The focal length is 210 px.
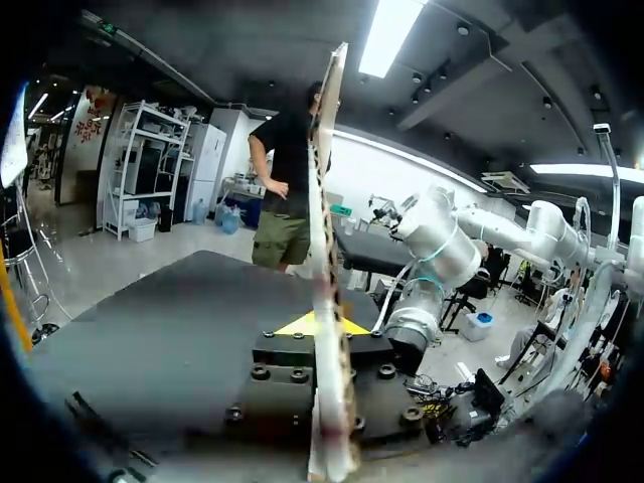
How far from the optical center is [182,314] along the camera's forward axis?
1.192 feet

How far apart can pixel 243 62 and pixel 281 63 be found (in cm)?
75.9

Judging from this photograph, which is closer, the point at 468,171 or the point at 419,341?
the point at 419,341

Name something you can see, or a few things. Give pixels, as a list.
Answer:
- lid (324, 231)

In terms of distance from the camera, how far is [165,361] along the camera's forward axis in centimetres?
23.0

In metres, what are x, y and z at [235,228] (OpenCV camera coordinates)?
(-1.642, -0.134, 3.740)

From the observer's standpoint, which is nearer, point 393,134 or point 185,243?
point 185,243

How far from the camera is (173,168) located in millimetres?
2810

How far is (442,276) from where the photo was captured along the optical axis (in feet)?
1.107

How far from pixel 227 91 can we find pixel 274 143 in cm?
442.5

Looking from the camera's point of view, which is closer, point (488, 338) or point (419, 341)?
point (419, 341)

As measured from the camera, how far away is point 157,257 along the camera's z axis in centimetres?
190.3

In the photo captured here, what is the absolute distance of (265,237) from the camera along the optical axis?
116.3 cm

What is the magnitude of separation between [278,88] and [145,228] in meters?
3.907

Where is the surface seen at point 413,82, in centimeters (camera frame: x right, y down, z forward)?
(147.7, -255.3, 260.7)

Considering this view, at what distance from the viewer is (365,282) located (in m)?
1.485

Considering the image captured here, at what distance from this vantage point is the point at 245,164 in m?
4.817

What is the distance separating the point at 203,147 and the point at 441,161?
17.464 feet
